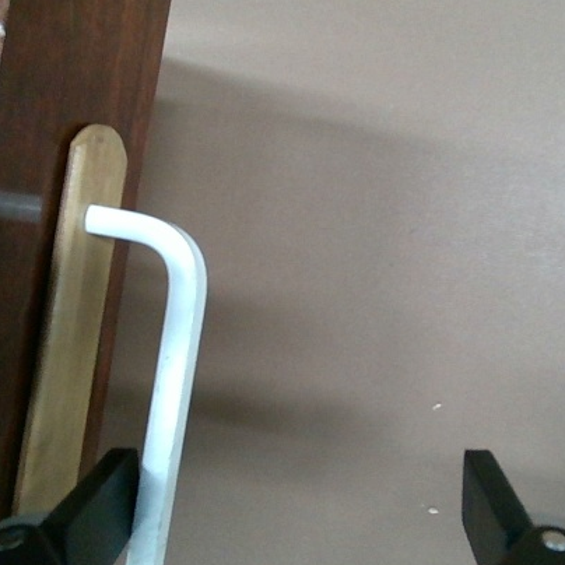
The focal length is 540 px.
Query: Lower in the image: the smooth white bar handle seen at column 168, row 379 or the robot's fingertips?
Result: The robot's fingertips
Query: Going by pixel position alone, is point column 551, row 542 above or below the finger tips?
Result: Below
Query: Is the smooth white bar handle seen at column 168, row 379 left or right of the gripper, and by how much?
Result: Left 1.3 in
